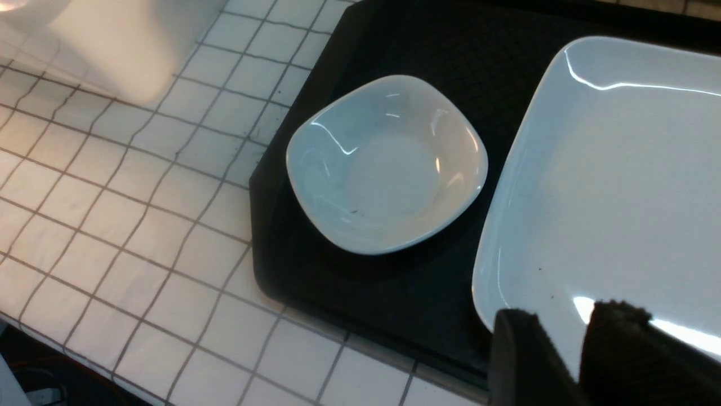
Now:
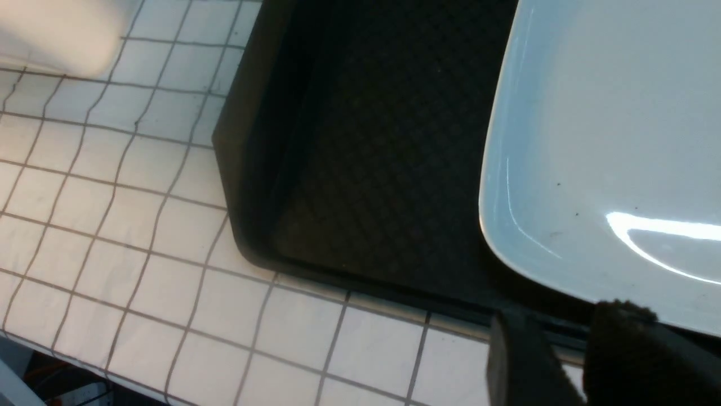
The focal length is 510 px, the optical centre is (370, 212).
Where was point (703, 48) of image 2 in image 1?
[671, 176]
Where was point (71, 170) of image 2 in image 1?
[108, 185]
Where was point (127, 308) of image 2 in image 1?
[142, 318]
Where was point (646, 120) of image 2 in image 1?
[617, 227]
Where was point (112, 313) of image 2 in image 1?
[127, 320]
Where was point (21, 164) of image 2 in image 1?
[61, 171]
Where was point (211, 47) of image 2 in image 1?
[255, 99]
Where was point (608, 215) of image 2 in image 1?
[578, 302]
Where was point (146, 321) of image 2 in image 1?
[159, 332]
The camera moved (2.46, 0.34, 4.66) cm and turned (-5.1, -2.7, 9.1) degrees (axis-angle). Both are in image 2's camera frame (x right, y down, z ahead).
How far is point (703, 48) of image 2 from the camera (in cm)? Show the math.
Match in image 1: (671, 176)
Lens distortion: small
With the camera's turn undone = (671, 176) rotated by (5.1, 2.7, -9.1) degrees = (695, 77)
Shift in y = 77 - 48 = 29 px
Pixels from centre = 77 - 212 = -135 px
Depth = (focal length * move down - pixels from centre * move ahead) / shift = (510 * 0.34 - (-135) * 4.66) / 29 = (173.4 - (-629.1)) / 29 = 802.5 / 29 = 27.7 cm
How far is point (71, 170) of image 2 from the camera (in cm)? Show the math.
Match in image 1: (108, 185)
Lens distortion: small
With the camera's turn undone = (108, 185) rotated by (5.1, 2.7, -9.1) degrees = (132, 180)
Shift in x = 132 - 71 = 61 px
Pixels from centre = 132 - 370 = -238 px
Depth = (focal length * move right - pixels from centre * move ahead) / shift = (510 * 2.46 - (-238) * 4.66) / 61 = (1254.6 - (-1109.08)) / 61 = 2363.68 / 61 = 38.7 cm
